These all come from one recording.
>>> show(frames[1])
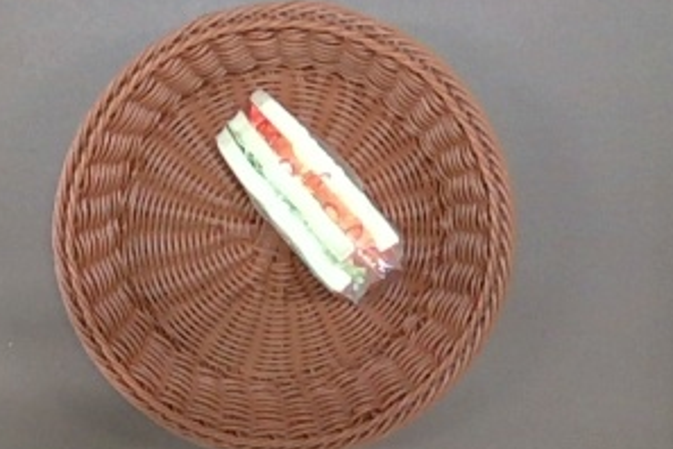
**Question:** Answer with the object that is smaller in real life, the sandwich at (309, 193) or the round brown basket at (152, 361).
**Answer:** The sandwich

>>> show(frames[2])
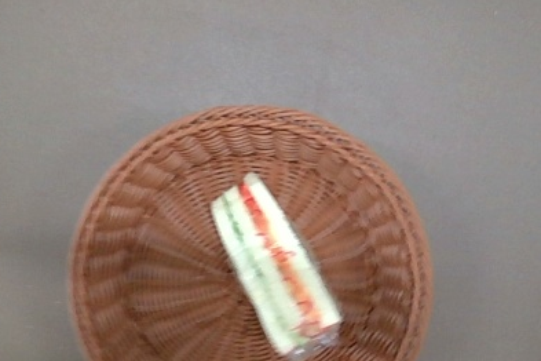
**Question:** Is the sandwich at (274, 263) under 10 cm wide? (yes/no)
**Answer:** Yes

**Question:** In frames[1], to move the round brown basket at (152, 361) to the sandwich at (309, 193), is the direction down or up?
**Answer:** Up

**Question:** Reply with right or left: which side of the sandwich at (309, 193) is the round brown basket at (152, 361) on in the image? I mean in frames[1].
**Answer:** Left

